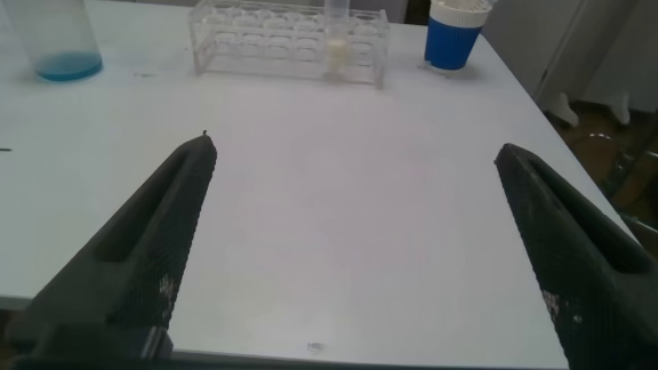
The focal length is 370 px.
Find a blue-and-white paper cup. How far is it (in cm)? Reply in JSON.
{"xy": [458, 10], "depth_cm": 45.3}
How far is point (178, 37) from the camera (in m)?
0.552
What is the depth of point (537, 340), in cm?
23.6
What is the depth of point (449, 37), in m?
0.478
